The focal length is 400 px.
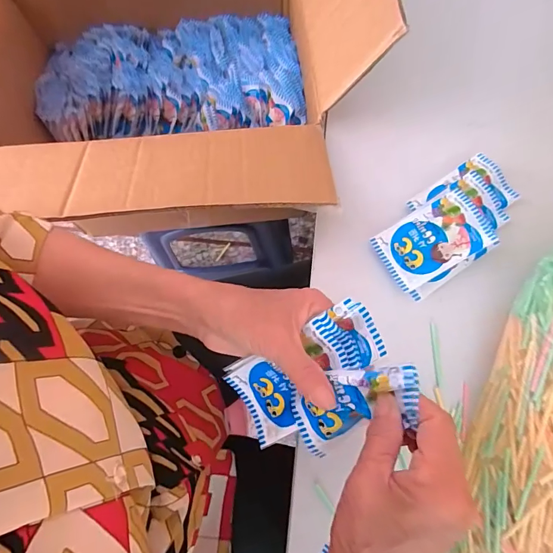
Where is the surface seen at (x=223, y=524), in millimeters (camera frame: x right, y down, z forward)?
(-60, 281, 448)

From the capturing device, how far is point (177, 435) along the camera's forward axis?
371mm

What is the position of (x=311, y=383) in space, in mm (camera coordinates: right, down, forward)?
(23, 71, 262)

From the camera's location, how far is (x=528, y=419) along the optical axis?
318 mm

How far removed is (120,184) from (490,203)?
14.76 inches

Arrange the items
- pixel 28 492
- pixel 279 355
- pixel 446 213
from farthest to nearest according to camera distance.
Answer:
1. pixel 446 213
2. pixel 279 355
3. pixel 28 492

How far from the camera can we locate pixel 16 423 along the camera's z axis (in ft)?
0.665

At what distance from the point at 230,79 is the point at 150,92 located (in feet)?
0.407

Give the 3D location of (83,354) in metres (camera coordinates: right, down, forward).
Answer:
(-0.121, 0.049, 0.248)

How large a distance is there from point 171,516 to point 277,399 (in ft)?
0.435

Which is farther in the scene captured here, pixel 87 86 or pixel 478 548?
pixel 87 86

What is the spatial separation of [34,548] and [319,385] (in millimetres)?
171

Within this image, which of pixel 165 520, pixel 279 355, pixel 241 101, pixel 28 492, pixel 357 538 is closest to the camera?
pixel 28 492

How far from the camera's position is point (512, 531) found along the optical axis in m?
0.310

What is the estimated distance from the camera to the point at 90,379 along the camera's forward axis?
247mm

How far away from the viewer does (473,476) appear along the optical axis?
1.107ft

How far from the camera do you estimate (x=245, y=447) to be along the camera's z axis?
1.871 feet

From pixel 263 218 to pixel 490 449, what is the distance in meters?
0.480

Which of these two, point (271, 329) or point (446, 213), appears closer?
point (271, 329)

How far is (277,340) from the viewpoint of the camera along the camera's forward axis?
0.266 meters

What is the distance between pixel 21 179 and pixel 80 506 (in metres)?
0.328

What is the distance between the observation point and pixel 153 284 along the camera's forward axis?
0.973 feet
